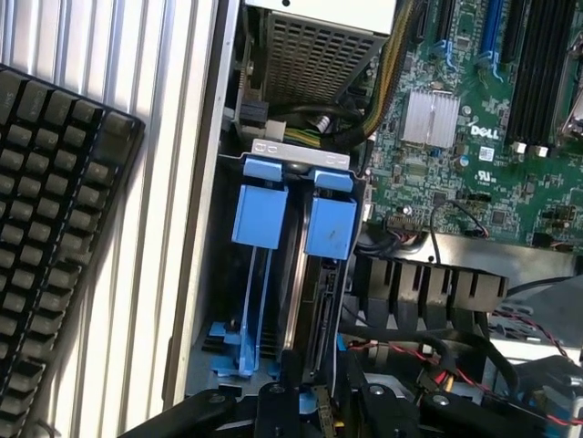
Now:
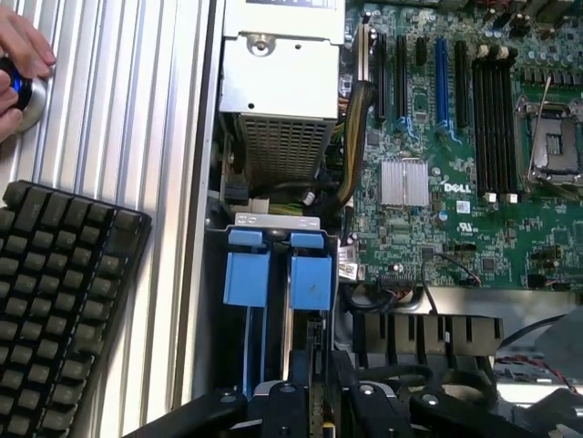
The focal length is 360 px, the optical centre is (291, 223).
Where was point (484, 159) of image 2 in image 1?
[521, 102]
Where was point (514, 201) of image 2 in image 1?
[542, 154]
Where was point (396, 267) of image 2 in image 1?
[406, 210]
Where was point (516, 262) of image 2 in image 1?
[527, 218]
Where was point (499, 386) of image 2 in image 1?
[490, 341]
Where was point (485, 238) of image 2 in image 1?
[501, 190]
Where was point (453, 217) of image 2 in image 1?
[473, 164]
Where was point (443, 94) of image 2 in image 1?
[494, 17]
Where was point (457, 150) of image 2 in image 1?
[495, 88]
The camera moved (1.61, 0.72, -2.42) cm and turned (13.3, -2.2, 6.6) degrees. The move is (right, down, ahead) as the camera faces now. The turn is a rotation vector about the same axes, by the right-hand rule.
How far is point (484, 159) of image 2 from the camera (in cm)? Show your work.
Same point in image 1: (521, 102)
Lens distortion: small
Corrected for the turn = (521, 102) rotated by (-13.3, 2.2, -6.6) degrees = (517, 163)
Parallax in x = 517 - 484 = 33 px
Pixels from centre = 517 - 291 = 226 px
Depth = (focal length * move right - pixels from centre * move ahead) / parallax = (360 * 1.61 - 226 * (-2.42)) / 33 = (579.6 - (-546.92)) / 33 = 1126.52 / 33 = 34.1 cm
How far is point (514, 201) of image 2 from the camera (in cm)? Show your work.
Same point in image 1: (542, 154)
Lens distortion: small
Corrected for the turn = (542, 154) rotated by (-13.3, 2.2, -6.6) degrees = (551, 208)
Parallax in x = 551 - 514 = 37 px
Pixels from centre = 551 - 291 = 260 px
Depth = (focal length * move right - pixels from centre * move ahead) / parallax = (360 * 1.61 - 260 * (-2.42)) / 37 = (579.6 - (-629.2)) / 37 = 1208.8 / 37 = 32.7 cm
